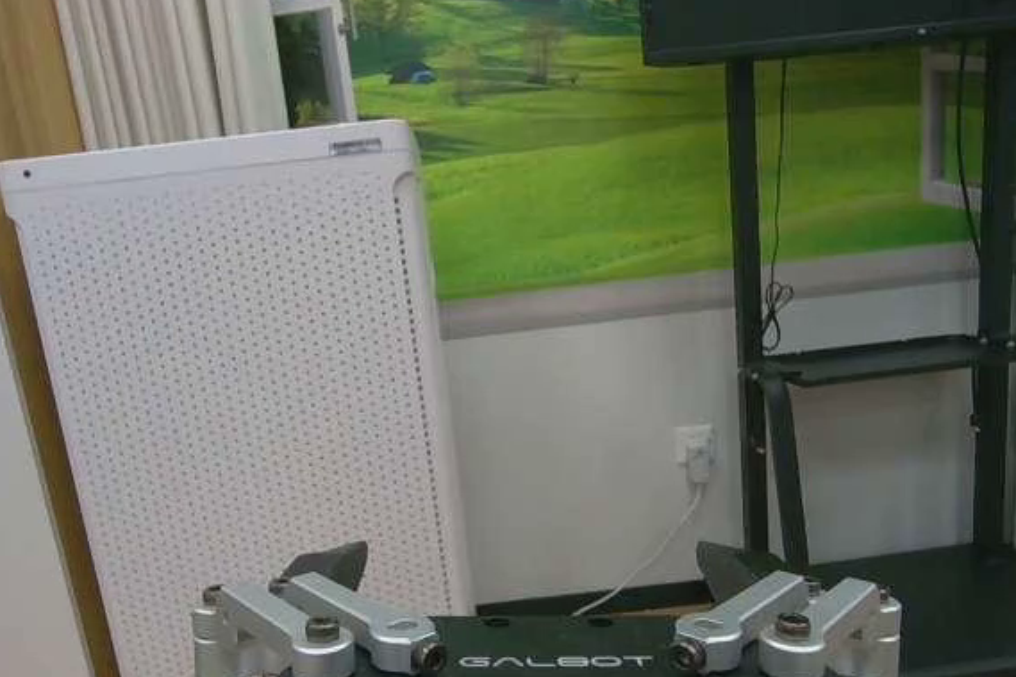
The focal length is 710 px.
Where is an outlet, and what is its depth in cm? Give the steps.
Location: (695, 442)
Edges: (695, 426), (695, 481)
Size in the image = 481 - 426 = 55 px
Physical size ≈ 12.5 cm
Depth = focal length · physical size / size in the image = 710 · 12.5 / 55 = 161.4 cm
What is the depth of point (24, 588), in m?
1.094
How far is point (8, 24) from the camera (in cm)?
110.3
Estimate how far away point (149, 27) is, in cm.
124.5
